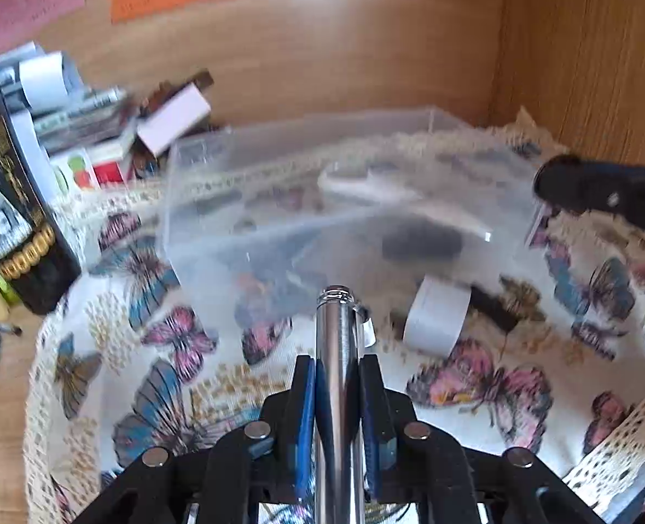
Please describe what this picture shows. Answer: A black gripper holds a shiny silver cylindrical object above a butterfly-patterned cloth, with a clear plastic container and assorted other items nearby.
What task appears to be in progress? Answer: Gripping a silver cylindrical object.
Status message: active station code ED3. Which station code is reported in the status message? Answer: The reported station code is ED3.
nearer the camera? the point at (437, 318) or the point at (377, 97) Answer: The point at (437, 318) is nearer.
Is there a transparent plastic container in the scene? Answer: Yes, there is a transparent plastic container on the cloth.
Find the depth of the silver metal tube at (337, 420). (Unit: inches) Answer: It's 3.8 inches away.
